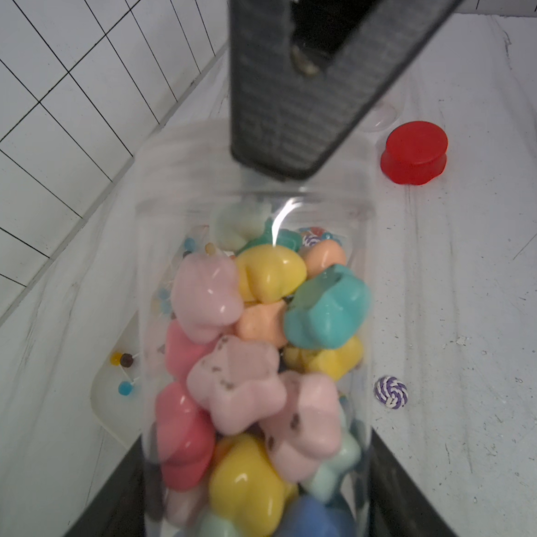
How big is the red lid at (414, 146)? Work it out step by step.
Real span ≈ 7.0 cm
Edge pixels: (412, 184), (416, 121)
Span in pixels = √((416 − 412)² + (184 − 121)²) = 63 px
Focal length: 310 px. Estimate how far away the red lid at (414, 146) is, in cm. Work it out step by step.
Depth = focal length × real span ÷ span in pixels = 310 × 7.0 ÷ 63 = 34.4 cm
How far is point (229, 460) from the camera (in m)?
0.061
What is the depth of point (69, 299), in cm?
41.3
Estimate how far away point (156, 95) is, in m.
0.549
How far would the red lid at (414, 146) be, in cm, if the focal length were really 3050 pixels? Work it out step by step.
Depth = focal length × real span ÷ span in pixels = 3050 × 7.0 ÷ 63 = 338.9 cm
